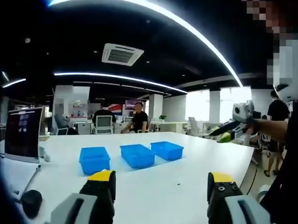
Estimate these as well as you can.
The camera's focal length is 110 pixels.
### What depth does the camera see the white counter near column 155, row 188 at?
0.25 metres

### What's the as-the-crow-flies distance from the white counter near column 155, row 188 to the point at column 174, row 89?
4.93 metres

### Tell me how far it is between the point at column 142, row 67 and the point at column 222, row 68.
2.61 metres

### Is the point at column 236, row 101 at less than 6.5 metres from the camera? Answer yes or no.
yes

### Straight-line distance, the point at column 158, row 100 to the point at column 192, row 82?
1.91 metres

